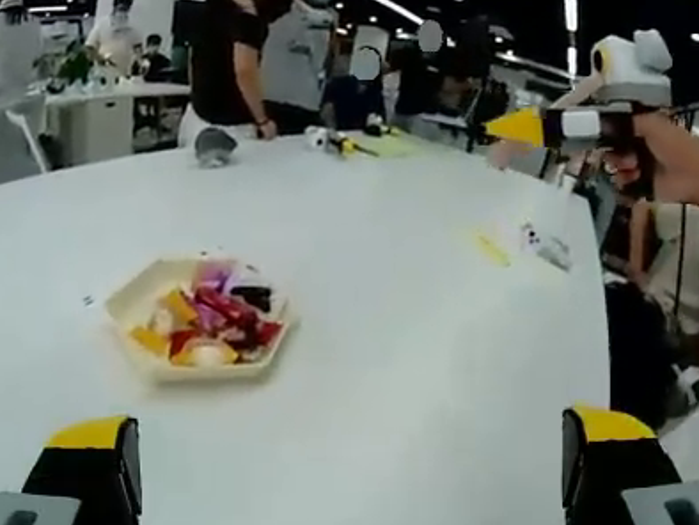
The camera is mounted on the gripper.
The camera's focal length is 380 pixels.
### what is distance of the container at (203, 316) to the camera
38.6 cm

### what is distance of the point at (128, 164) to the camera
83.8 cm

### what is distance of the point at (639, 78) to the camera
21.6 cm

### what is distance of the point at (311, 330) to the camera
43.5 cm

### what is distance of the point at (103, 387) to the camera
28.8 cm

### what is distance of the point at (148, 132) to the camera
322.7 cm

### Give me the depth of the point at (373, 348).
42.6 cm

